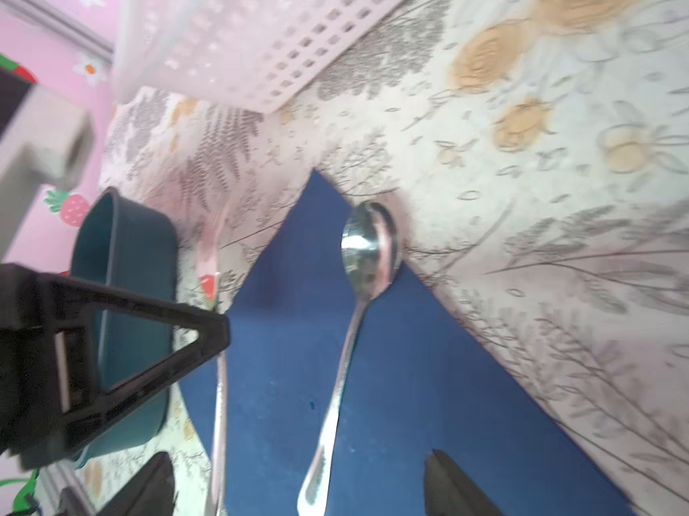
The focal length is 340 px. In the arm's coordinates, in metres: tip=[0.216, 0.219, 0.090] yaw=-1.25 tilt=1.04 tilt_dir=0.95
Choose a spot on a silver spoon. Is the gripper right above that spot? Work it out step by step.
Silver spoon: at (364, 258)
Spot straight below the gripper: (420, 441)
Gap right in the picture ≈ -0.013 m
Gap up in the picture ≈ 0.080 m
Picture right, in the arm's axes = (cos(yaw), sin(yaw)) = (cos(-1.25), sin(-1.25)) = (0.315, -0.949)
Picture up, in the arm's axes = (-sin(yaw), cos(yaw)) = (0.949, 0.315)
Move = gap right · picture right + gap up · picture up = -0.013 · (0.315, -0.949) + 0.080 · (0.949, 0.315) = (0.072, 0.038) m
Goal = tip + move = (0.216, 0.219) + (0.072, 0.038) = (0.288, 0.257) m
Distance to move = √(0.072² + 0.038²) = 0.081 m
Lined up (within 0.02 m)? 0.081 ≥ 0.02, so no
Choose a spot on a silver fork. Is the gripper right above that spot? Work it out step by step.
Silver fork: at (219, 403)
Spot straight below the gripper: (420, 441)
Gap right in the picture ≈ -0.149 m
Gap up in the picture ≈ 0.013 m
Picture right, in the arm's axes = (cos(yaw), sin(yaw)) = (cos(-1.25), sin(-1.25)) = (0.315, -0.949)
Picture up, in the arm's axes = (-sin(yaw), cos(yaw)) = (0.949, 0.315)
Move = gap right · picture right + gap up · picture up = -0.149 · (0.315, -0.949) + 0.013 · (0.949, 0.315) = (-0.035, 0.145) m
Goal = tip + move = (0.216, 0.219) + (-0.035, 0.145) = (0.181, 0.364) m
Distance to move = √((-0.035)² + 0.145²) = 0.149 m
Lined up (within 0.02 m)? 0.149 ≥ 0.02, so no
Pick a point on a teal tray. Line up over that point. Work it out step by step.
Teal tray: at (130, 258)
Spot straight below the gripper: (420, 441)
Gap right in the picture ≈ -0.234 m
Gap up in the picture ≈ 0.129 m
Picture right, in the arm's axes = (cos(yaw), sin(yaw)) = (cos(-1.25), sin(-1.25)) = (0.315, -0.949)
Picture up, in the arm's axes = (-sin(yaw), cos(yaw)) = (0.949, 0.315)
Move = gap right · picture right + gap up · picture up = -0.234 · (0.315, -0.949) + 0.129 · (0.949, 0.315) = (0.049, 0.263) m
Goal = tip + move = (0.216, 0.219) + (0.049, 0.263) = (0.265, 0.482) m
Distance to move = √(0.049² + 0.263²) = 0.268 m
Already lined up (within 0.02 m)? 0.268 ≥ 0.02, so no
